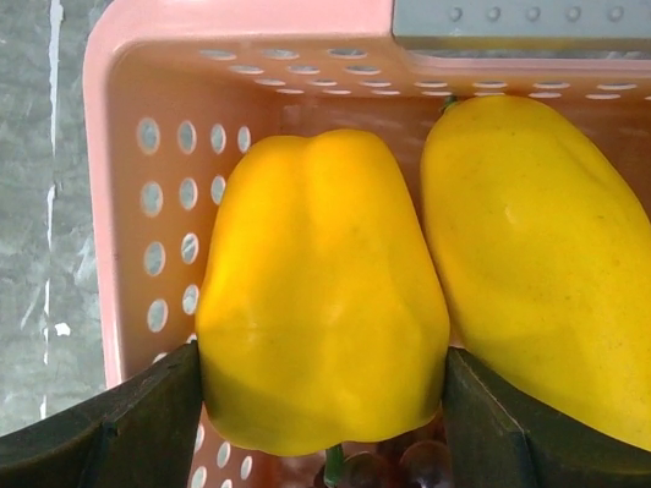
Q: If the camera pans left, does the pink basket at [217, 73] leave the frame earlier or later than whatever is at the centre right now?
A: later
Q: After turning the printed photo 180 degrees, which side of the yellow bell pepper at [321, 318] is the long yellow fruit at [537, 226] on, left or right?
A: left
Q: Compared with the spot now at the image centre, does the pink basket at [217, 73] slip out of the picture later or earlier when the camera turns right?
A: earlier
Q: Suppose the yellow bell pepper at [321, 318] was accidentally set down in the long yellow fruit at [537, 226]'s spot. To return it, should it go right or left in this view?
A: left
